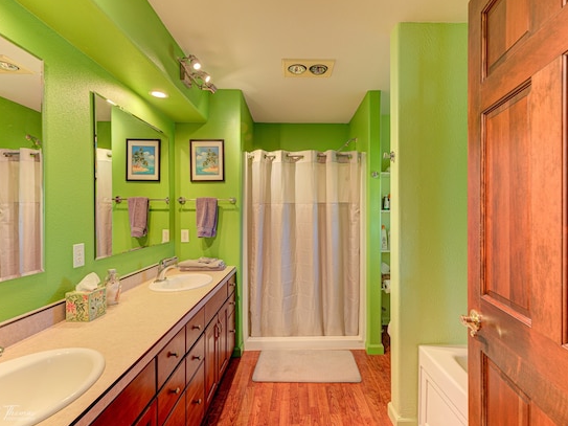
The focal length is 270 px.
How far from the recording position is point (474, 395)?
0.91 metres

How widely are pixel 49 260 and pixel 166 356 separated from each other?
0.70 metres

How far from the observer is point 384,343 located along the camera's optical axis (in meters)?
2.66

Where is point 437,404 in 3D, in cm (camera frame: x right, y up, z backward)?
(83, -102, -138)

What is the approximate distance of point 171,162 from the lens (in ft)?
8.10

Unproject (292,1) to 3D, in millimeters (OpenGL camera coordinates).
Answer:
(50, 1162, -1451)

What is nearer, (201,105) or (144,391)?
(144,391)

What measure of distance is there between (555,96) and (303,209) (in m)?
2.13

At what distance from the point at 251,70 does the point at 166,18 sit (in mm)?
692

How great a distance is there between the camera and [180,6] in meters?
1.52

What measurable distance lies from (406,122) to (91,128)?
181 cm

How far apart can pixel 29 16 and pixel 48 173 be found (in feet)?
2.13

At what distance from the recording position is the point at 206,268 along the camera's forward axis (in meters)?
2.24

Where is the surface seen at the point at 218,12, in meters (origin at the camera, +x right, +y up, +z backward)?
(-0.38, 1.16, -1.55)

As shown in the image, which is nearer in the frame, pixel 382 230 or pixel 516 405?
pixel 516 405

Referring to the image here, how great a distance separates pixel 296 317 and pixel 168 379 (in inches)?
65.2

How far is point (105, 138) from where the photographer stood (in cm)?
164

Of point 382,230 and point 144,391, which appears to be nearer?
point 144,391

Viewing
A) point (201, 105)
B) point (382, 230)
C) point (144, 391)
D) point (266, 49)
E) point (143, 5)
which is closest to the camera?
point (144, 391)

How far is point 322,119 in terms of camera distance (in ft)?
10.6

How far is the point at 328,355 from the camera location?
2.46m

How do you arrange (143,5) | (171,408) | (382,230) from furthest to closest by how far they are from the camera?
1. (382,230)
2. (143,5)
3. (171,408)

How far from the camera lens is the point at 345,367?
7.40 ft
